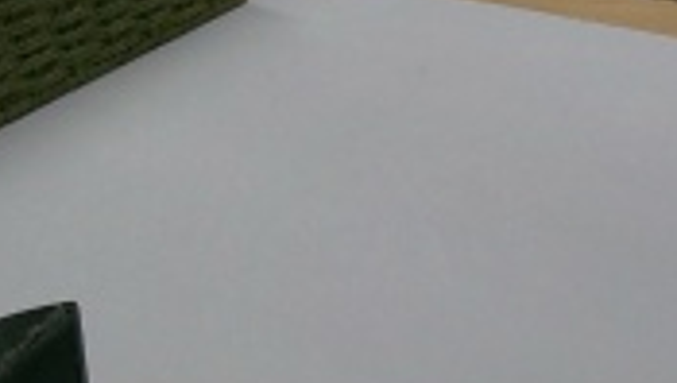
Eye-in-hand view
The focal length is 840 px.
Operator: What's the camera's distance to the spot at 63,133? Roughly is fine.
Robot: approximately 47 cm
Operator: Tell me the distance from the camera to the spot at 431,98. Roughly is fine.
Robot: approximately 44 cm
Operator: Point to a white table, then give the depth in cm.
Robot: 508,226, 34 cm
